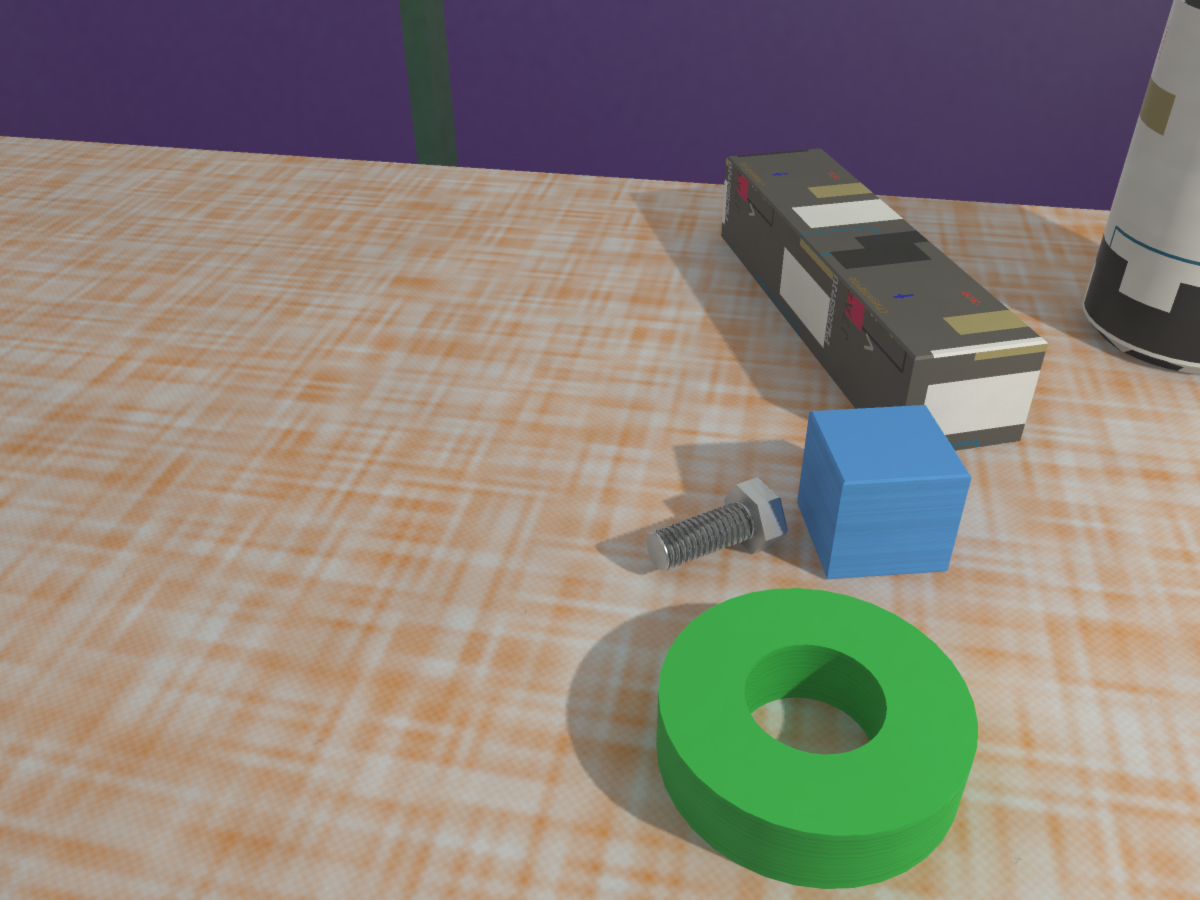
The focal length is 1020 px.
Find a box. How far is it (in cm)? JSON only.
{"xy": [879, 298], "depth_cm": 34.6}
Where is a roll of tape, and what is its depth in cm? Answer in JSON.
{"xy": [790, 790], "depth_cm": 21.2}
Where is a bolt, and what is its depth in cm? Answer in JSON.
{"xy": [722, 527], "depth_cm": 29.0}
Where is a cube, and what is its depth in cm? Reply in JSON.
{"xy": [881, 491], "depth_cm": 27.3}
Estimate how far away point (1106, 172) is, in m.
2.450
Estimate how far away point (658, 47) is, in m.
3.406
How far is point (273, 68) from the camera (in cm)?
323.5
